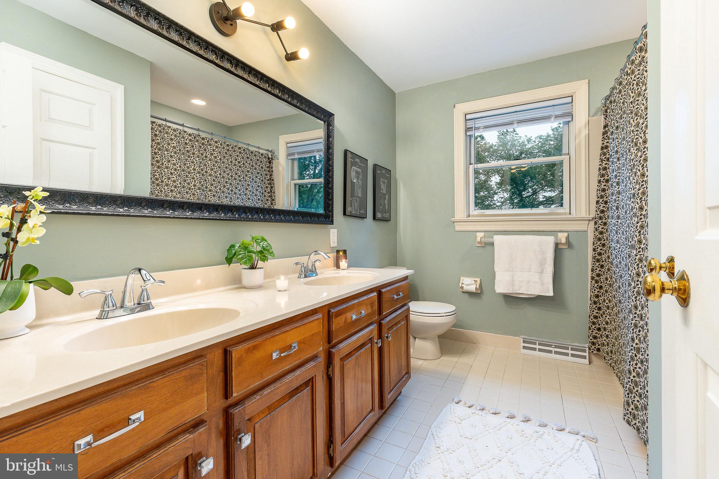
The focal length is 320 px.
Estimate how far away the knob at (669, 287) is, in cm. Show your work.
Opposite edges: (642, 287), (690, 287)
Real span ≈ 8.9 cm
Span in the image = 690 - 642 = 48 px
Depth = focal length × real span / span in the image = 320 × 8.9 / 48 = 59.3 cm
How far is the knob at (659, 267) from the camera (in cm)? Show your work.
Opposite edges: (646, 267), (674, 267)
Real span ≈ 8.3 cm
Span in the image = 674 - 646 = 28 px
Depth = focal length × real span / span in the image = 320 × 8.3 / 28 = 94.9 cm
